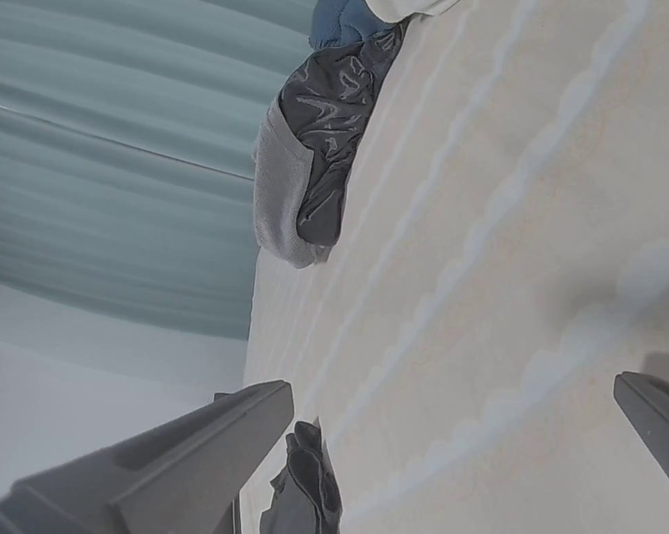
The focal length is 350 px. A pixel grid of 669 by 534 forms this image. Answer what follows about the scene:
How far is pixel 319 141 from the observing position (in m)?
0.425

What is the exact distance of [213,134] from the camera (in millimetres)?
1683

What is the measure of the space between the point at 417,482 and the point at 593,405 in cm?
12.8

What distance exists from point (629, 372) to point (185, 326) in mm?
3094

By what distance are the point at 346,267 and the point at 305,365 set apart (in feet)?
0.576

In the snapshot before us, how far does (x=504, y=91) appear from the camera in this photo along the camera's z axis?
0.153 m

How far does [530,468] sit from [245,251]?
226.5 centimetres

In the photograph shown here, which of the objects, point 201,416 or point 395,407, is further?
point 395,407

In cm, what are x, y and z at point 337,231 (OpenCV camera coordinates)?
(0.4, -4.1, 42.3)

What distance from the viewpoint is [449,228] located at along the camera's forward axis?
190 mm

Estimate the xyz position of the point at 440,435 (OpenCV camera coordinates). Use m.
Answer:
(0.050, 0.088, 0.171)

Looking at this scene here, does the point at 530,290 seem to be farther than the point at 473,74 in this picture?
No

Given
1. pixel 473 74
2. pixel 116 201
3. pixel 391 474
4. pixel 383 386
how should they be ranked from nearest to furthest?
1. pixel 473 74
2. pixel 391 474
3. pixel 383 386
4. pixel 116 201

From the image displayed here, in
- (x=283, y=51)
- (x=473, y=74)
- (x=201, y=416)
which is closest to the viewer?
(x=201, y=416)

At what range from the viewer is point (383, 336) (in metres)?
0.258

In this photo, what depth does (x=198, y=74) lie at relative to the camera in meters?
1.457

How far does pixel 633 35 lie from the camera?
0.078m

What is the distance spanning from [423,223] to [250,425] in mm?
168

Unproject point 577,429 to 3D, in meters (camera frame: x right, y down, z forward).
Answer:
(0.075, 0.057, 0.095)

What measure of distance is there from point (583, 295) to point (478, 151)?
102mm

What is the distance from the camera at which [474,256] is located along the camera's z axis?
0.536ft

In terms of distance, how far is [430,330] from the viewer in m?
0.195

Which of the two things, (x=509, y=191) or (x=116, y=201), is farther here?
(x=116, y=201)
